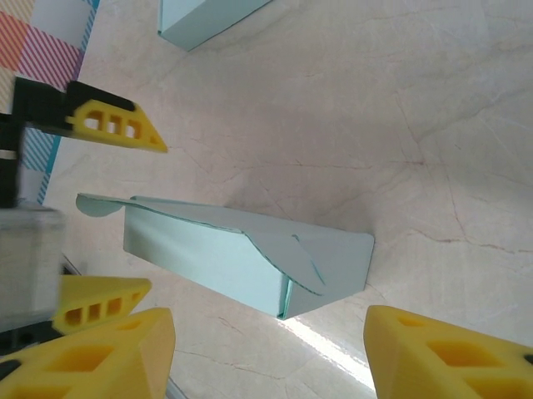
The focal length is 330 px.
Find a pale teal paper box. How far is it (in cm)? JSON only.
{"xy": [284, 268], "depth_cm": 14.9}
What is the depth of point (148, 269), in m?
0.392
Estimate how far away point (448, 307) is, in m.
0.201
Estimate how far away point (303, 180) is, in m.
0.277
